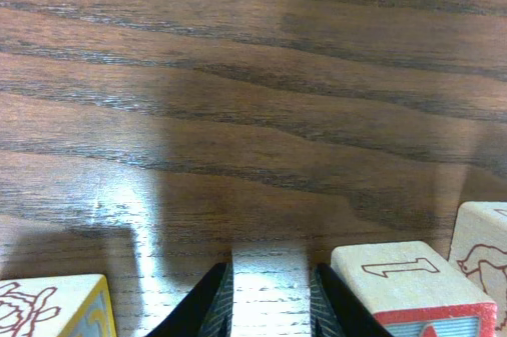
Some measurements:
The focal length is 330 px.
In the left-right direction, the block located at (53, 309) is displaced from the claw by 51 mm left.
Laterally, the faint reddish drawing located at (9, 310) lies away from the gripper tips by 62 mm left.
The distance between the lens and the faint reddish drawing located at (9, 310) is 78 mm.
